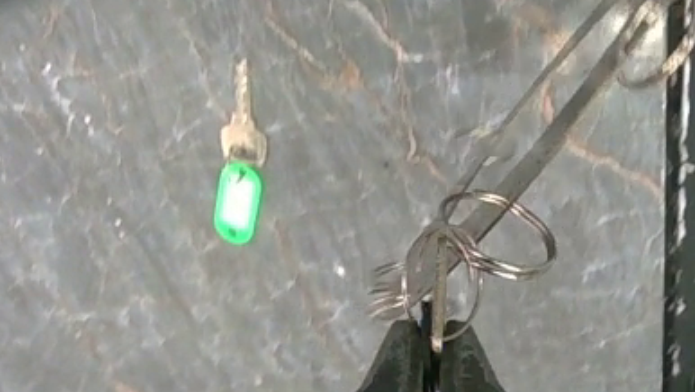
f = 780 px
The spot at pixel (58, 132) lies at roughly 43 cm from the camera.
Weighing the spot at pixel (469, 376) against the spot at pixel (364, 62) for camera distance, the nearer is the spot at pixel (469, 376).
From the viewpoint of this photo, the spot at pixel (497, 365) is 39 cm away.
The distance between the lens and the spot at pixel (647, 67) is 30 cm.
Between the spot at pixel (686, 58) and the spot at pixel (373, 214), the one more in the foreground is the spot at pixel (686, 58).
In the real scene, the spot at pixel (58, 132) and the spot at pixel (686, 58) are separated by 32 cm, point to point.
